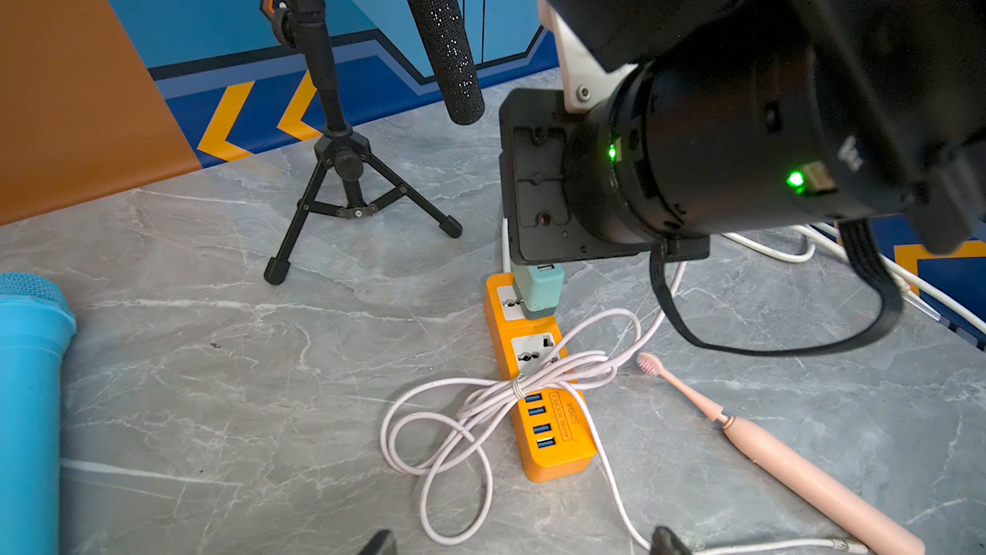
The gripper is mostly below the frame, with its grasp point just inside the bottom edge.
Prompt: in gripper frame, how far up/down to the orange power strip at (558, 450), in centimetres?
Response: Down 9.4 centimetres

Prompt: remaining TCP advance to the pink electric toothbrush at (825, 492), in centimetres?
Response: Approx. 13.4 centimetres

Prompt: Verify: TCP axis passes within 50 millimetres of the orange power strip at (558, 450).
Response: No

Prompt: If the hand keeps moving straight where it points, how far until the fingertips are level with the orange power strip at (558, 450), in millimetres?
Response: Approx. 131 millimetres

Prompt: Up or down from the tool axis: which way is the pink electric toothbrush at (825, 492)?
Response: Down

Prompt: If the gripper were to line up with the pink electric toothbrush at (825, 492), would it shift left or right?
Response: Right

